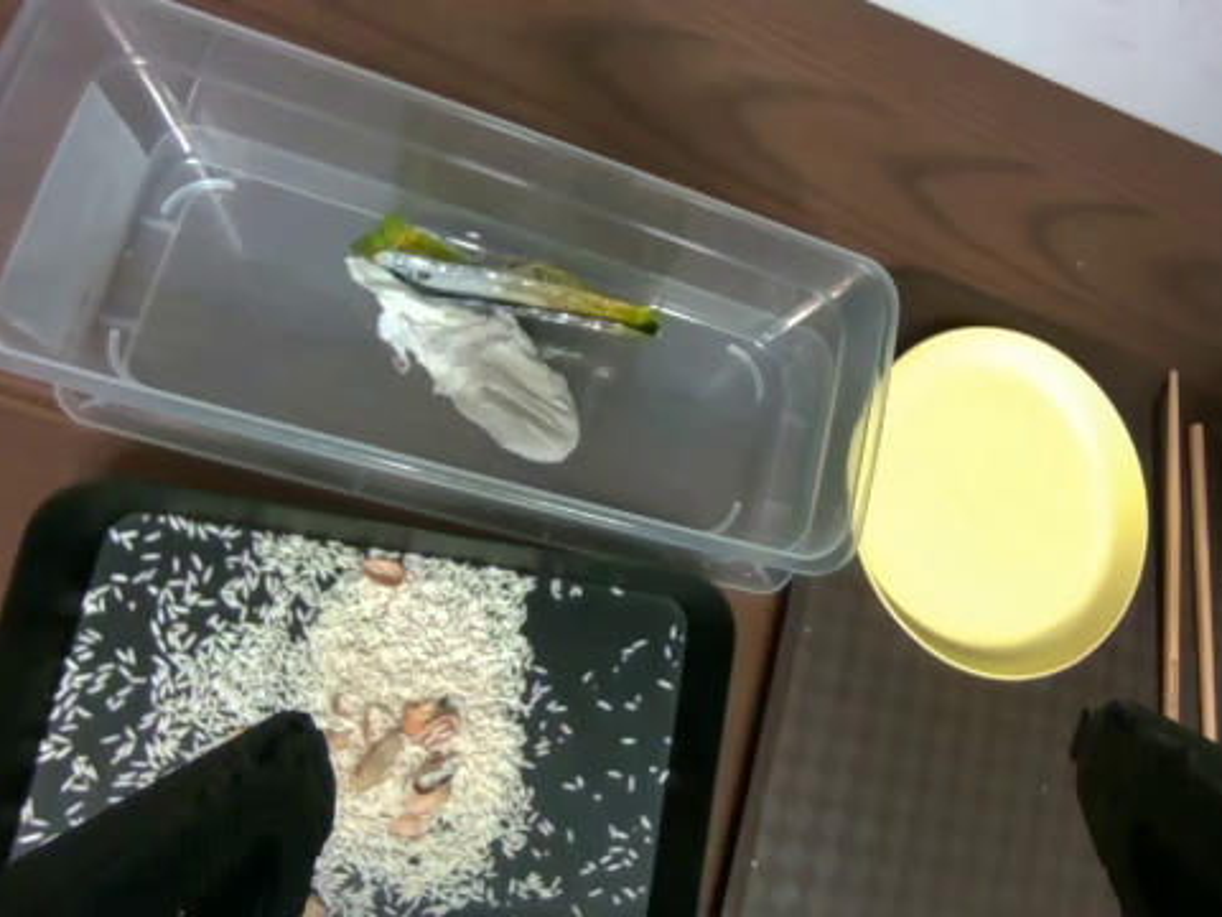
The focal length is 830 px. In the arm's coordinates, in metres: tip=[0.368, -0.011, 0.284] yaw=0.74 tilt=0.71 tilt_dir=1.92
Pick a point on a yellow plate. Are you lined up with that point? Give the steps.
Yellow plate: pixel (1004, 543)
Going straight down, the gripper lands at: (487, 654)
Offset right in the picture ~ 0.271 m
Offset up in the picture ~ 0.058 m
Picture right, in the arm's axes = (cos(yaw), sin(yaw)) = (cos(0.74), sin(0.74)) = (0.738, 0.674)
Picture up, in the arm's axes = (-sin(yaw), cos(yaw)) = (-0.674, 0.738)
Move = offset right * picture right + offset up * picture up = 0.271 * (0.738, 0.674) + 0.058 * (-0.674, 0.738) = (0.161, 0.225) m
New position = tip + move = (0.368, -0.011) + (0.161, 0.225) = (0.529, 0.214) m
Length of the move = sqrt(0.161**2 + 0.225**2) = 0.277 m
Lined up (within 0.02 m)? 0.277 >= 0.02, so no
